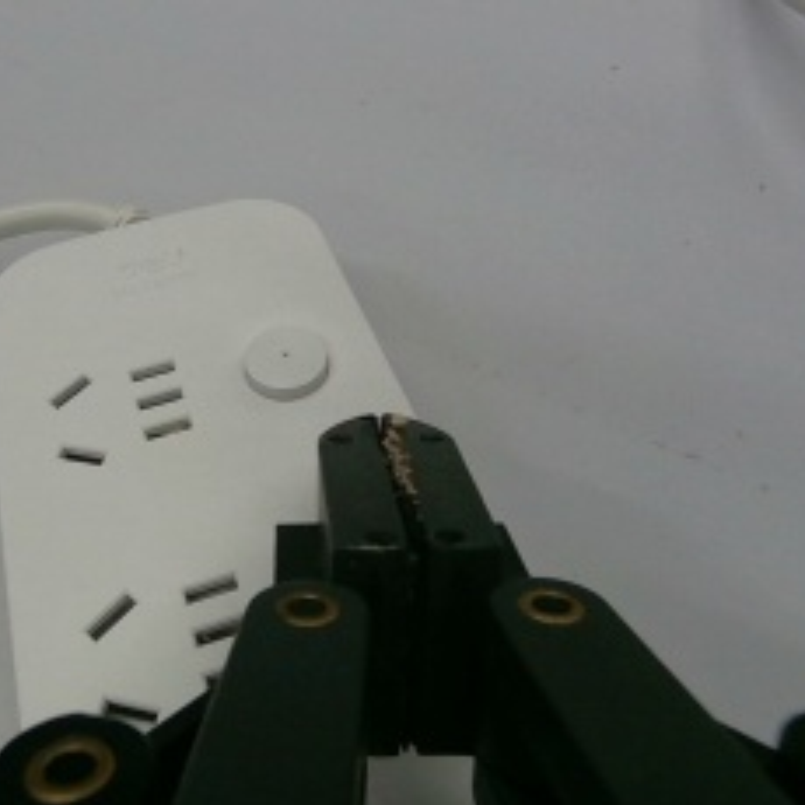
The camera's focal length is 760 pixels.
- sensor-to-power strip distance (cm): 12.2
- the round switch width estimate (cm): 1.4
